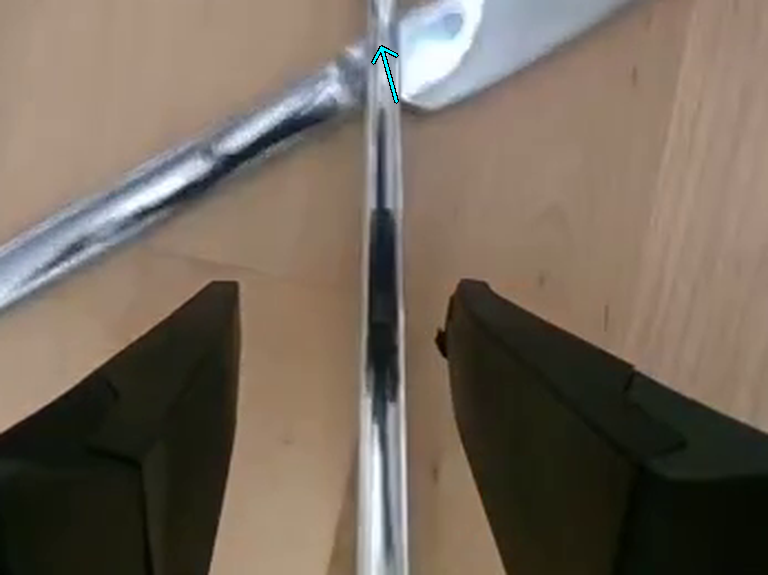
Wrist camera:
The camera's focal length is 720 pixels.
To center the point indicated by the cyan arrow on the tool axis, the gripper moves 0.8 centimetres right and 3.4 centimetres up.
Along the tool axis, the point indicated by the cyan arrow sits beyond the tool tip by 4.4 centimetres.
